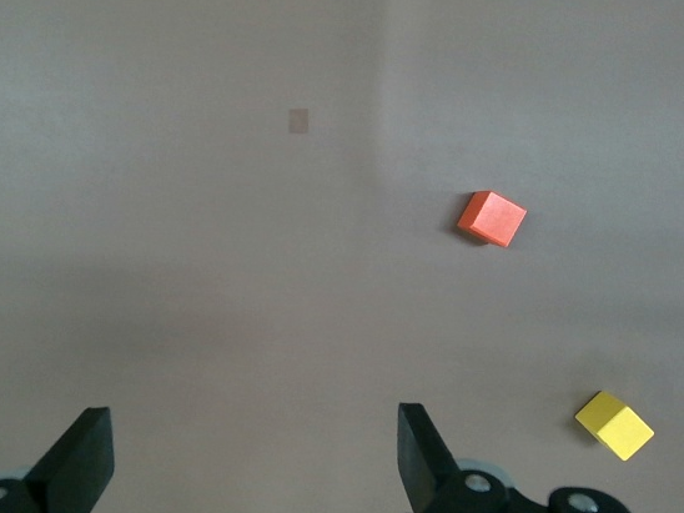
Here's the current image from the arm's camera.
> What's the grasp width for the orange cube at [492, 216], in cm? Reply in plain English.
The orange cube at [492, 216] is approximately 6.3 centimeters in width.
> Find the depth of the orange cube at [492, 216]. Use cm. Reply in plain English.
In this image, the depth of the orange cube at [492, 216] is roughly 55.3 centimeters.
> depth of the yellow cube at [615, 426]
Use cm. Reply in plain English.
From the viewpoint of this photo, the yellow cube at [615, 426] is 56.3 centimeters away.
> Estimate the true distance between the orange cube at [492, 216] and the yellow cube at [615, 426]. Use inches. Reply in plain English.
Measured point to point, the orange cube at [492, 216] and the yellow cube at [615, 426] are 11.4 inches apart.
